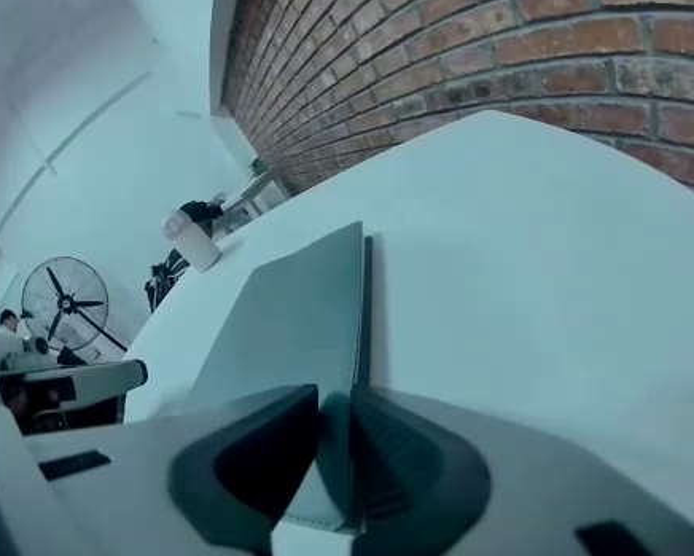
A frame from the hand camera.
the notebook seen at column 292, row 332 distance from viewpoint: 15.8 centimetres
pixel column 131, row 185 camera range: 160.1 centimetres
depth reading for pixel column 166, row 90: 144.0 centimetres
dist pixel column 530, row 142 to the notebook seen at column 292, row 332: 31.8 centimetres
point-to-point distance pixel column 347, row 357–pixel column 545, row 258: 13.1 centimetres
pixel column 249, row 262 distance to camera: 35.7 centimetres
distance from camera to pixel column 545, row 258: 12.1 centimetres
